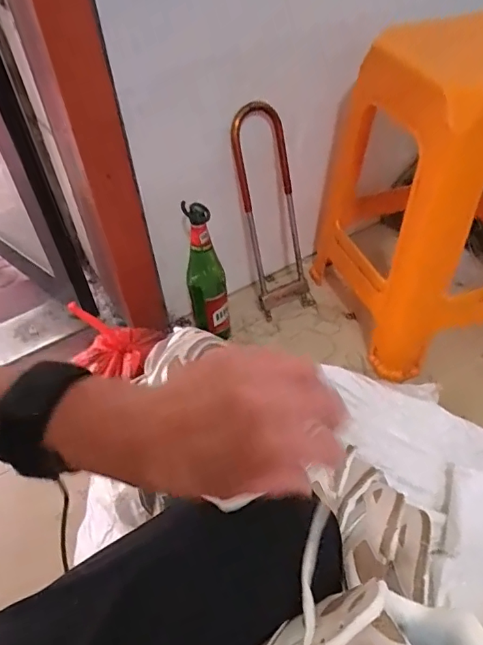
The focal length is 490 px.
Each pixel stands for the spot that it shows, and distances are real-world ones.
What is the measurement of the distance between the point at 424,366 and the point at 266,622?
2.416ft

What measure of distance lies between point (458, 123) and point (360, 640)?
2.022ft

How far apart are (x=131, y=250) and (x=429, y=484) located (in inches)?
28.43

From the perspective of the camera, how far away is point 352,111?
93.4 cm

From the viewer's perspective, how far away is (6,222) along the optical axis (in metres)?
1.355

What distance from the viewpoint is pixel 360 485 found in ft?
1.701

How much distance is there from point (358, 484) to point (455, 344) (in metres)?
0.506

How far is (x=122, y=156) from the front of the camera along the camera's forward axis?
2.629 ft

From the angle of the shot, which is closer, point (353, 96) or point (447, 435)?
point (447, 435)

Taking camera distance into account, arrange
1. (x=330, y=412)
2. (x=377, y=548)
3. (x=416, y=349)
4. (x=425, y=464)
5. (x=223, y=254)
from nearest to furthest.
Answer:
1. (x=330, y=412)
2. (x=377, y=548)
3. (x=425, y=464)
4. (x=416, y=349)
5. (x=223, y=254)

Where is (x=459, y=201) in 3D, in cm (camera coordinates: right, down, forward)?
(30.2, -16.3, 69.8)

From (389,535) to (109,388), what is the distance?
37.7cm

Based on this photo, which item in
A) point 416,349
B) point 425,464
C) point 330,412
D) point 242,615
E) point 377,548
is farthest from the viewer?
point 416,349

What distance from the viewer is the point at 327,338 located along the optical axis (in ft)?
3.290

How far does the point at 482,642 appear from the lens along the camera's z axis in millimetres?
279

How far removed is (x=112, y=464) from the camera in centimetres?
22.8

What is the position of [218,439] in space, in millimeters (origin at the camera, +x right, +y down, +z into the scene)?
(-10, 55, 224)

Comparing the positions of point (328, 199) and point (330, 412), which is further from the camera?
point (328, 199)

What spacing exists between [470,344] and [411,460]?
0.326 m

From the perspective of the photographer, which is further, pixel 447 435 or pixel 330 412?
pixel 447 435

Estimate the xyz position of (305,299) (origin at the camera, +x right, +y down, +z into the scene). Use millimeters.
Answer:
(132, -43, 1017)

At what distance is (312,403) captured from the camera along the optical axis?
249 millimetres

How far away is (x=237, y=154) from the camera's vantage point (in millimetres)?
905
